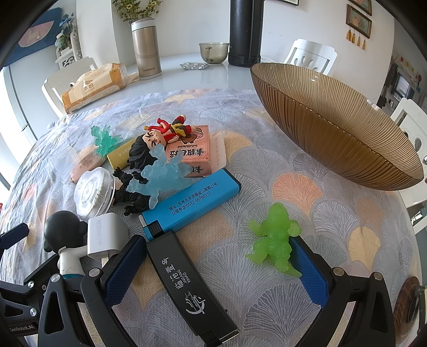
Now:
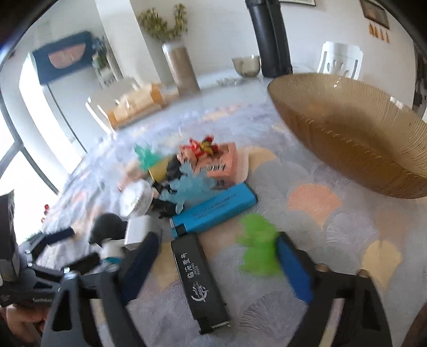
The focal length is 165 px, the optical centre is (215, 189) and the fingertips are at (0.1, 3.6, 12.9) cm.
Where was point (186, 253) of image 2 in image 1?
[167, 258]
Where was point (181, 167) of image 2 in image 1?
[152, 151]
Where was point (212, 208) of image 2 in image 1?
[191, 200]
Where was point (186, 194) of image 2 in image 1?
[160, 183]
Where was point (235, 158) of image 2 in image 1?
[210, 142]
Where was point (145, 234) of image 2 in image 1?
[112, 238]
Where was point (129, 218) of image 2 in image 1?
[89, 218]
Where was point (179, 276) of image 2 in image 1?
[161, 285]
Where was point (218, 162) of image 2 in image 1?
[192, 146]
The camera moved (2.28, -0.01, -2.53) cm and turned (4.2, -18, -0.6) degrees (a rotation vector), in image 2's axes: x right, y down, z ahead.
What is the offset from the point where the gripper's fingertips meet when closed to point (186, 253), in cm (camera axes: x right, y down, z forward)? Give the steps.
Match in image 1: (167, 258)
Lens distortion: small
With the camera's turn undone = (167, 258) rotated by (-4.2, 18, 0.6) degrees = (219, 269)
Shift in x = 219 - 186 = 33 px
Pixels from centre = 219 - 215 = 4 px
Depth = (focal length * move right - pixels from centre * move ahead) / shift = (165 * 2.28 - 4 * (-2.53)) / 33 = (376.2 - (-10.12)) / 33 = 386.32 / 33 = 11.7 cm
Right of the camera ≈ -2.2 cm
Down from the camera ≈ 4.9 cm
Offset = (right, down, depth) - fingertips = (-2.2, 4.9, 11.7) - (0.1, 3.6, 12.9) = (-2.3, 1.3, -1.2) cm
Between the fingers? maybe
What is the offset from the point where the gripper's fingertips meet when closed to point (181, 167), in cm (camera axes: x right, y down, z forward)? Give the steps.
Match in image 1: (152, 151)
Lens distortion: too large to triangulate
Depth ≈ 15.3 cm
Right of the camera = (x - centre x) * depth / focal length = (181 - 215) * 15.3 / 165 = -3.2 cm
Down from the camera = (y - centre y) * depth / focal length = (167 - 189) * 15.3 / 165 = -2.0 cm
Offset = (right, down, depth) - fingertips = (-3.2, -2.0, 15.3) - (0.1, 3.6, 12.9) = (-3.3, -5.6, 2.4) cm
Between the fingers? no
